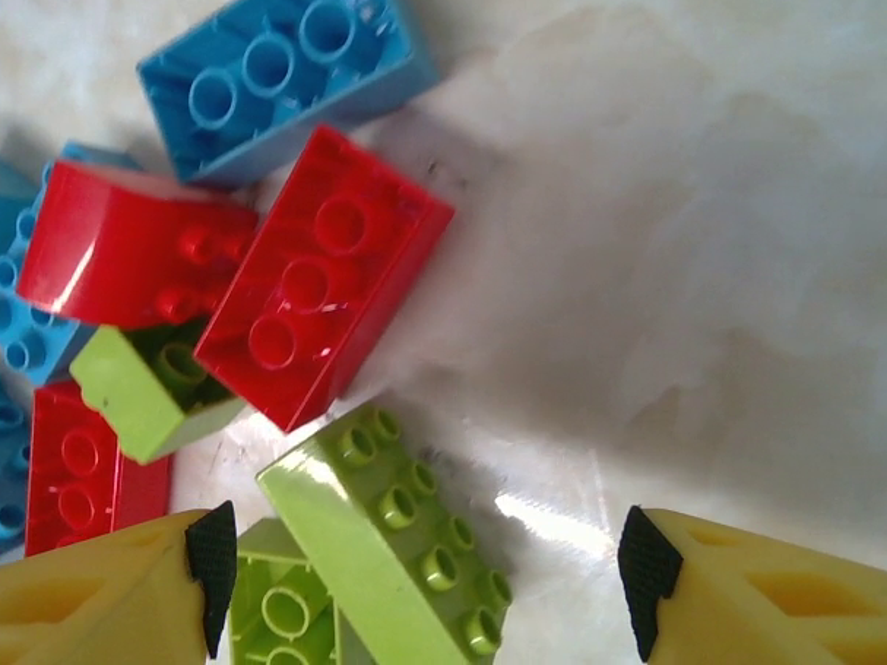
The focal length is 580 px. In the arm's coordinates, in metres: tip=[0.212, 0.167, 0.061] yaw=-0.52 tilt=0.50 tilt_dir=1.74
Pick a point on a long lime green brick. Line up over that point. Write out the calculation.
Long lime green brick: at (393, 534)
Where the gripper would land: (493, 447)
Gap right in the picture: about -0.016 m
Gap up in the picture: about -0.013 m
Picture right, in the arm's axes = (cos(yaw), sin(yaw)) = (cos(-0.52), sin(-0.52)) = (0.868, -0.497)
Picture up, in the arm's axes = (-sin(yaw), cos(yaw)) = (0.497, 0.868)
Move = gap right * picture right + gap up * picture up = -0.016 * (0.868, -0.497) + (-0.013) * (0.497, 0.868) = (-0.020, -0.003) m
Target = tip + move = (0.212, 0.167) + (-0.020, -0.003) = (0.192, 0.164) m
Length of the move = sqrt((-0.020)^2 + (-0.003)^2) = 0.02022 m
Lined up to begin with (within 0.02 m)? 0.02022 >= 0.02, so no
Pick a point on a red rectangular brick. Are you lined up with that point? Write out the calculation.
Red rectangular brick: at (320, 278)
Where the gripper would land: (493, 447)
Gap right in the picture: about -0.035 m
Gap up in the picture: about 0.042 m
Picture right, in the arm's axes = (cos(yaw), sin(yaw)) = (cos(-0.52), sin(-0.52)) = (0.868, -0.497)
Picture up, in the arm's axes = (-sin(yaw), cos(yaw)) = (0.497, 0.868)
Move = gap right * picture right + gap up * picture up = -0.035 * (0.868, -0.497) + 0.042 * (0.497, 0.868) = (-0.010, 0.054) m
Target = tip + move = (0.212, 0.167) + (-0.010, 0.054) = (0.202, 0.221) m
Length of the move = sqrt((-0.010)^2 + 0.054^2) = 0.055 m
Lined up (within 0.02 m)? 0.055 >= 0.02, so no
